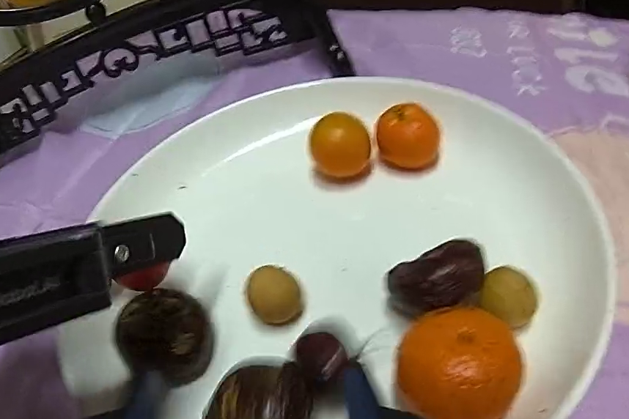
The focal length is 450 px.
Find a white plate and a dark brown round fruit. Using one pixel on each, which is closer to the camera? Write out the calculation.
White plate: pixel (234, 174), depth ≈ 27.7 cm
Dark brown round fruit: pixel (161, 330), depth ≈ 18.1 cm
Depths: 18.1 < 27.7
Closer: dark brown round fruit
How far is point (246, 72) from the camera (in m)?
0.40
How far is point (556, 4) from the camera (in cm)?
69.5
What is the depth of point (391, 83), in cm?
25.9
